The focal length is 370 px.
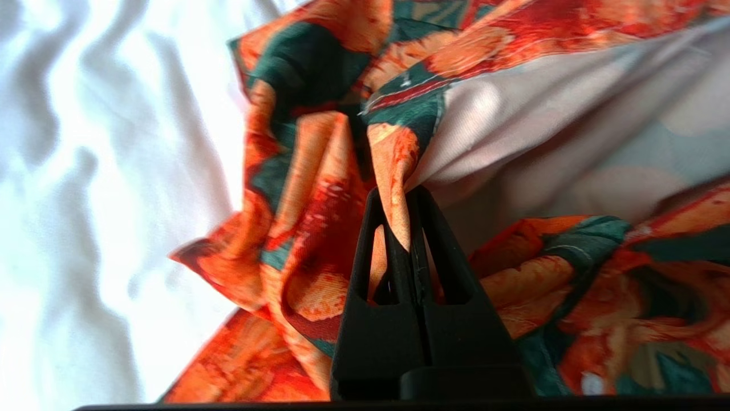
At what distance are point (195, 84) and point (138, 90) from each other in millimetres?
28

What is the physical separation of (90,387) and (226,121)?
0.140 meters

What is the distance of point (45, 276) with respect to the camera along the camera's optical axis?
0.167 metres

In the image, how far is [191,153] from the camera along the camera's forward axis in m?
0.190

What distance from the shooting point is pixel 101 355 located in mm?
167

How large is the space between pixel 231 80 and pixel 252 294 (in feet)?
0.389

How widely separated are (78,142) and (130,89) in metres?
0.036

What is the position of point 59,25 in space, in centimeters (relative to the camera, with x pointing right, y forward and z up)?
(-15.4, 18.6, 9.4)

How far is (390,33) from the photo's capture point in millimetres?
201

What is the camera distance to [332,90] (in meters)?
0.189

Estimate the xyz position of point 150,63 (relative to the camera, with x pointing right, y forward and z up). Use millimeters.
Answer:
(-112, 192, 77)

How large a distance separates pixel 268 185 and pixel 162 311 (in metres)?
0.082

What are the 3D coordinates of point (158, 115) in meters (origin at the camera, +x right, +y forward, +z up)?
(-0.106, 0.189, 0.049)

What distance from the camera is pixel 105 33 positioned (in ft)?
0.627

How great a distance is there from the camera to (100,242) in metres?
0.174

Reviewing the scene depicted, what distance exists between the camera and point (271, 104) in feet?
0.550

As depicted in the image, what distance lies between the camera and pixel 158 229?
181mm
